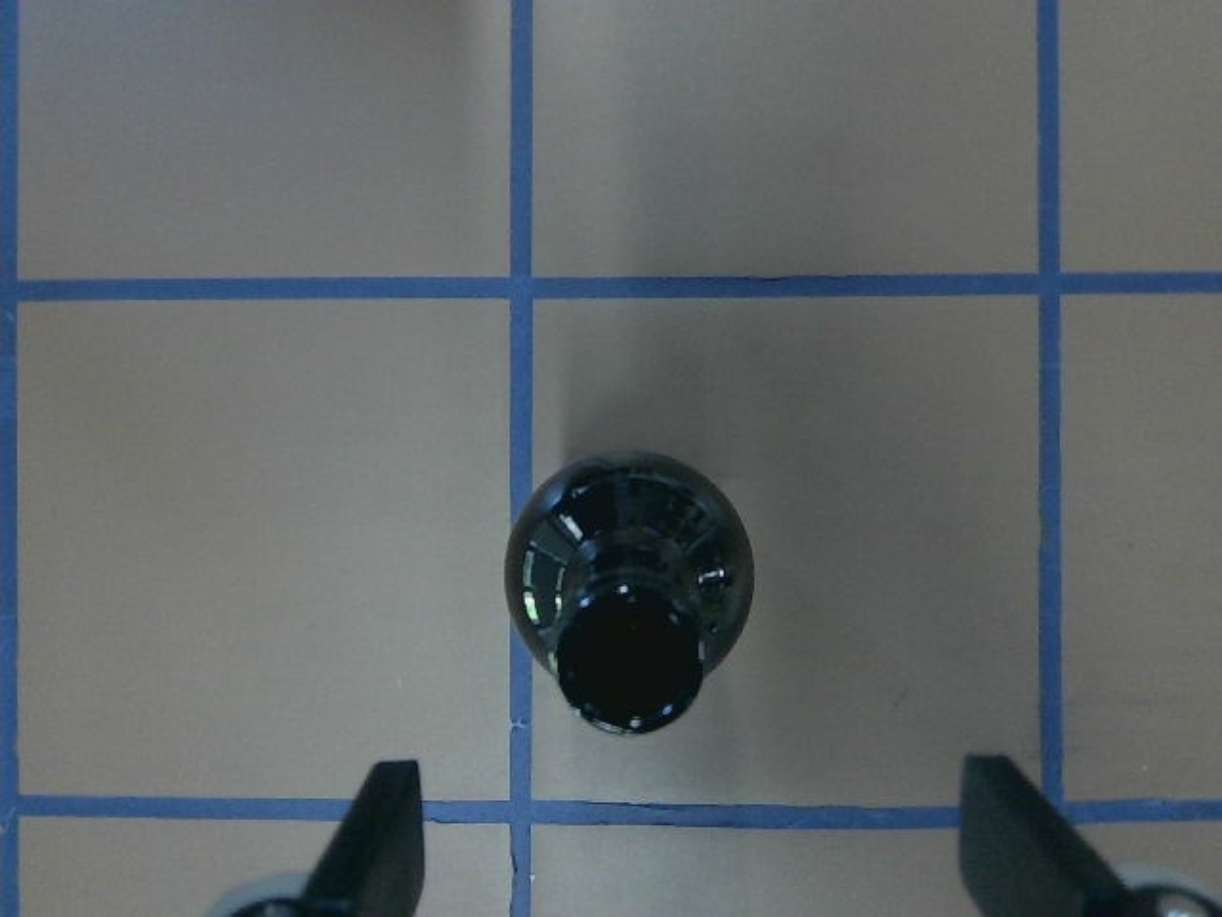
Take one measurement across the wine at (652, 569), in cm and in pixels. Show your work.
Real size ≈ 7.1 cm
Opposite edges: (536, 655), (734, 509)
Apparent size = √((734 - 536)² + (655 - 509)²) = 246 px
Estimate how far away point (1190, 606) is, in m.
0.400
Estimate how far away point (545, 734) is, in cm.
40.3
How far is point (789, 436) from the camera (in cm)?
40.2
